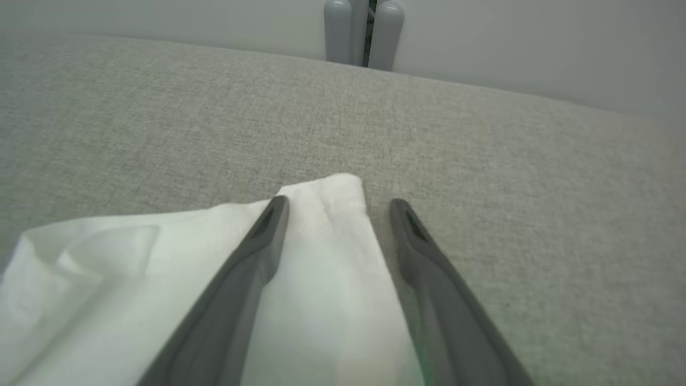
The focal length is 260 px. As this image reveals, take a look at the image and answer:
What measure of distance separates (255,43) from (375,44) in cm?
19.1

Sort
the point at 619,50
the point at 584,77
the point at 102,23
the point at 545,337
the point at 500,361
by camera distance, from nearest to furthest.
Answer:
the point at 500,361 < the point at 545,337 < the point at 619,50 < the point at 584,77 < the point at 102,23

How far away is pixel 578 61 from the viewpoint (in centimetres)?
33.8

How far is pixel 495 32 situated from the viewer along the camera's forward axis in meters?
0.34

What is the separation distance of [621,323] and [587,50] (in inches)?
15.43

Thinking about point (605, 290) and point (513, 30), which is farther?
point (513, 30)

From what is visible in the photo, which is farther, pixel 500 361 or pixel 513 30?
pixel 513 30

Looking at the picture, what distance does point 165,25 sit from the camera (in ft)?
1.37

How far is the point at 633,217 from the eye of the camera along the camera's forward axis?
11.0 centimetres

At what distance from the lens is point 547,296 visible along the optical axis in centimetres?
9.1

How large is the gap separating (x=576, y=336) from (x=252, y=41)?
0.49m

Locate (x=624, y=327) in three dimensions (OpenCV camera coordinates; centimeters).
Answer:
(10.3, 5.0, 8.8)

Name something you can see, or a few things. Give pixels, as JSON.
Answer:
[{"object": "sleeve", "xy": [327, 242]}]

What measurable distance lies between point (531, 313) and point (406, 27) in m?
0.38

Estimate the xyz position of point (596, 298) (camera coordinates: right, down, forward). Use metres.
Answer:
(0.095, 0.041, 0.093)

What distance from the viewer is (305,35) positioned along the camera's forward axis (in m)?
0.38

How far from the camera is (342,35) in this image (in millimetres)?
364

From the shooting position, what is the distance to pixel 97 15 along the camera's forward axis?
1.383 ft
